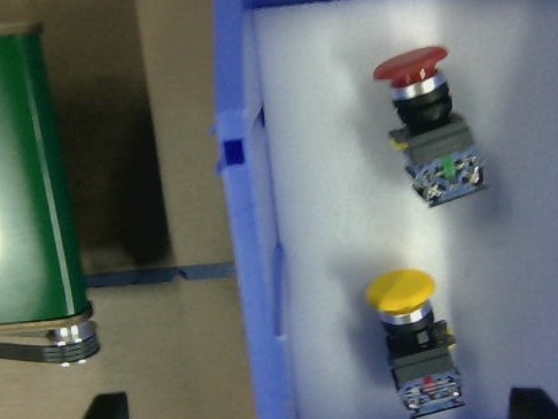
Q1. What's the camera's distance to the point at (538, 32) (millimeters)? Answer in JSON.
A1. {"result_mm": 334}

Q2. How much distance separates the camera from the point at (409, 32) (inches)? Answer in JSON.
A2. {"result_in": 13.2}

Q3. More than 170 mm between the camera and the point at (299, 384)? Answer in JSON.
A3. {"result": true}

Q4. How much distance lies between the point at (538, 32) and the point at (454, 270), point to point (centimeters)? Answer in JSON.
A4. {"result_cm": 14.0}

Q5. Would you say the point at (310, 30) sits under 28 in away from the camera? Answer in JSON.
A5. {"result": true}

